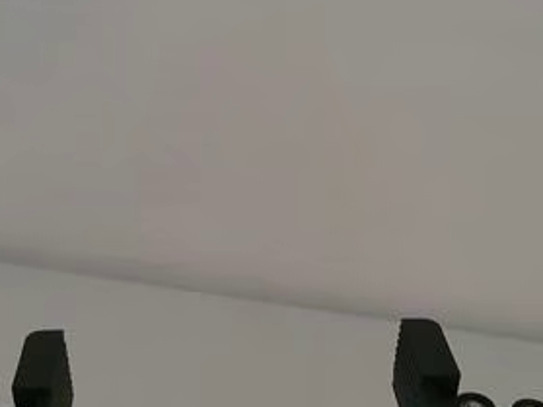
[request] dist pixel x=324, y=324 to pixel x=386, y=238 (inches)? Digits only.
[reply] 2.9
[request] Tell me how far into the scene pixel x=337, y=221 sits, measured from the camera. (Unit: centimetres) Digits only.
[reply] 47.5
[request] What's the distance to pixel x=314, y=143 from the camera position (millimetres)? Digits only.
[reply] 462
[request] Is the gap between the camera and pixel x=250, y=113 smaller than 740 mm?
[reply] yep
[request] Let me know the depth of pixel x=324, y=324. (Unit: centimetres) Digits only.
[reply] 43.3
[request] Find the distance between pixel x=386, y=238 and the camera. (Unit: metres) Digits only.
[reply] 0.472
